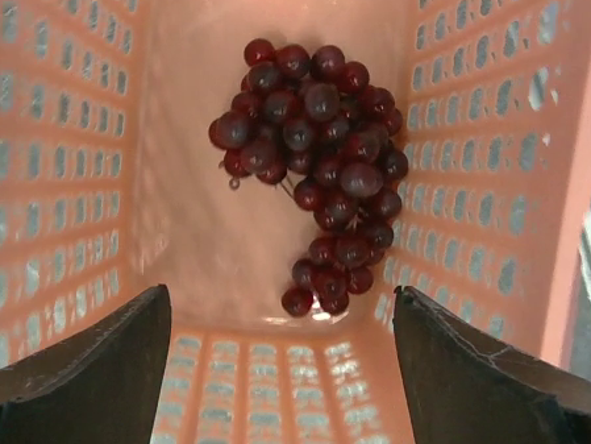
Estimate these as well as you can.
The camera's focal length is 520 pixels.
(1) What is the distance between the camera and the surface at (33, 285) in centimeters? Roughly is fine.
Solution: 19 cm
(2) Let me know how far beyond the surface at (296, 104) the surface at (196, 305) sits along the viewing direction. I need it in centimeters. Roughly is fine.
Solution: 5 cm
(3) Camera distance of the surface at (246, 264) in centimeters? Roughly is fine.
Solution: 31 cm
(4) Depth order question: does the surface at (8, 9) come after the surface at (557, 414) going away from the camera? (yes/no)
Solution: yes
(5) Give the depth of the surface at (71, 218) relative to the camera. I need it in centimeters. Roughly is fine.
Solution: 22 cm
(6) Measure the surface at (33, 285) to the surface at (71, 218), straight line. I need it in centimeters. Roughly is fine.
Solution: 4 cm
